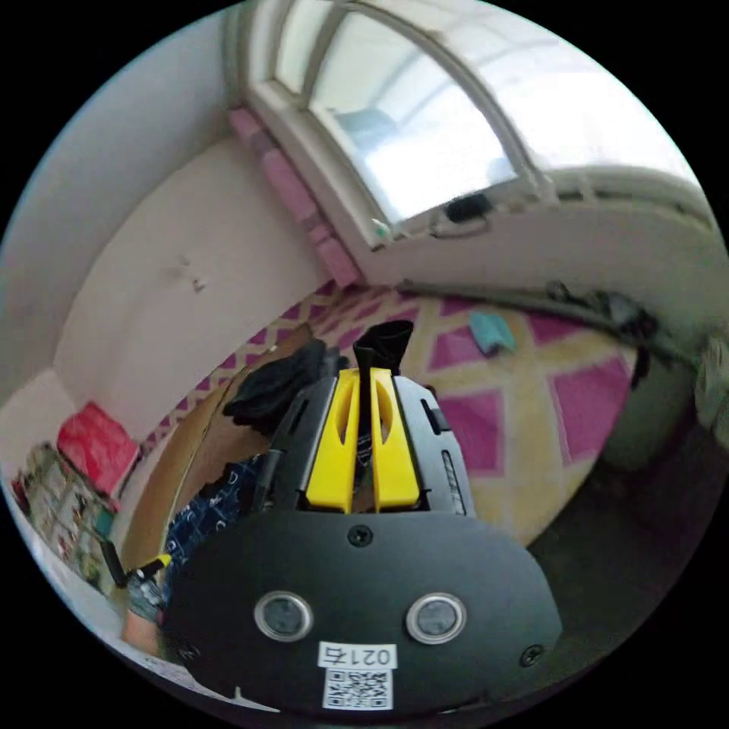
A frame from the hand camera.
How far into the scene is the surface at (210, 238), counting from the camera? Approximately 63.1 inches.
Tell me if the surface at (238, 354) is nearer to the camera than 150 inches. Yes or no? yes
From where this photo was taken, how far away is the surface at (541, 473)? Roughly 11.1 inches from the viewpoint.
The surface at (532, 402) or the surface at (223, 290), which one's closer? The surface at (532, 402) is the nearer one.
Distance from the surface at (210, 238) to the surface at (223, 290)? Straight line: 22.9 inches.
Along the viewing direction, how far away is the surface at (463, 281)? Looks like 38.0 inches.
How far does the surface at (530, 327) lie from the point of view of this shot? Estimated at 21.9 inches.
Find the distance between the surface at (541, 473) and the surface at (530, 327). 18.3 inches
